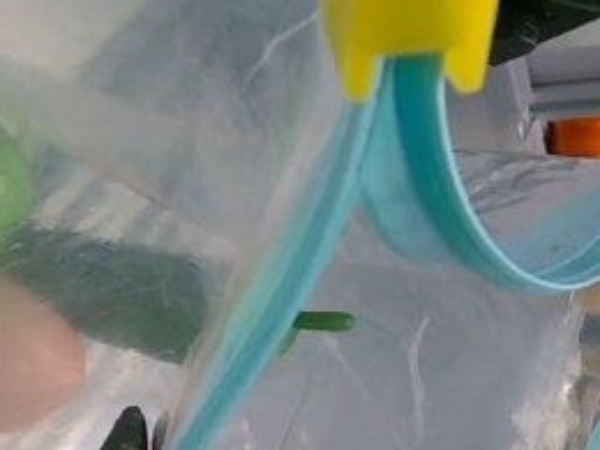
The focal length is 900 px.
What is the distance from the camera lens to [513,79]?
816mm

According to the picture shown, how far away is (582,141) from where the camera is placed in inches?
35.31

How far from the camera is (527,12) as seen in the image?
451 mm

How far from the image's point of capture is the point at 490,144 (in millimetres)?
770

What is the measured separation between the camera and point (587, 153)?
897 millimetres
